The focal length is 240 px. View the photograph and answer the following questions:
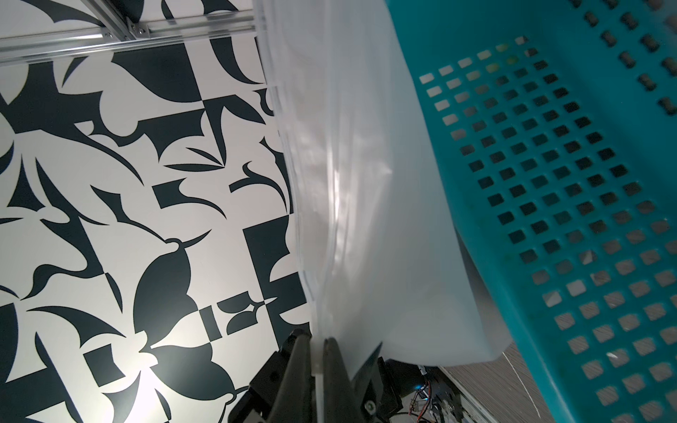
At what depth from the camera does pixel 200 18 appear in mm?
554

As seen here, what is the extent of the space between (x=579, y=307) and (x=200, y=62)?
758 millimetres

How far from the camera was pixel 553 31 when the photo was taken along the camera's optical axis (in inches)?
6.09

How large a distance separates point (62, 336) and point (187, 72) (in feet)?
2.20

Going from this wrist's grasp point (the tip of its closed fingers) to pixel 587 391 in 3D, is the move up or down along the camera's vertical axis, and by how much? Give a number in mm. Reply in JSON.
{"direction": "down", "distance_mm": 26}

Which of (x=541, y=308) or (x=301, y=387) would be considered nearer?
(x=301, y=387)

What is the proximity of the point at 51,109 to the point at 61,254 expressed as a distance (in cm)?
30.8

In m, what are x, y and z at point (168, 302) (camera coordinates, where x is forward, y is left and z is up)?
(0.626, 0.415, -0.220)

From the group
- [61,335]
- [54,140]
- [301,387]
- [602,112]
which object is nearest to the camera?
[301,387]

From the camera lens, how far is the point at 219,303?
0.66 metres

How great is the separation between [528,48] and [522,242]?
125 millimetres

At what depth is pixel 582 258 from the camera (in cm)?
12.7

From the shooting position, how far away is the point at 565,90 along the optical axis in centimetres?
15.0

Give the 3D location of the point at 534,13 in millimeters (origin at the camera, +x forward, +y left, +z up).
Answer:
(158, -140, 124)

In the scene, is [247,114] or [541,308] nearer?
[541,308]

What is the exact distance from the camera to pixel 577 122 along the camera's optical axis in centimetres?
14.9

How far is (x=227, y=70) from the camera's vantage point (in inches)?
23.97

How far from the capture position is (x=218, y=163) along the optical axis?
2.057 feet

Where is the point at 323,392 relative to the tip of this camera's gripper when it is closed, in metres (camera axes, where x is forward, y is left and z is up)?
(-0.026, 0.001, 0.002)

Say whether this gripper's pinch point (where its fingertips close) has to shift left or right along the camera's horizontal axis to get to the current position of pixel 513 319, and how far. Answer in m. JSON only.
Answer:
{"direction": "right", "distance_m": 0.096}

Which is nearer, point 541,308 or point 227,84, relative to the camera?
point 541,308

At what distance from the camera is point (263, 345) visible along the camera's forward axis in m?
0.71

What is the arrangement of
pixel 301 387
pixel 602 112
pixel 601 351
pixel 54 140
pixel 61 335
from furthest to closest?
1. pixel 61 335
2. pixel 54 140
3. pixel 602 112
4. pixel 601 351
5. pixel 301 387

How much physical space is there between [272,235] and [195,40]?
495 mm

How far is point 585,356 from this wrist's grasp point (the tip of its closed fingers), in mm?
126

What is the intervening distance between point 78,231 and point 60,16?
0.41 meters

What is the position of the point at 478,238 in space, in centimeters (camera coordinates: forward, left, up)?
(13.2, -8.5, -1.3)
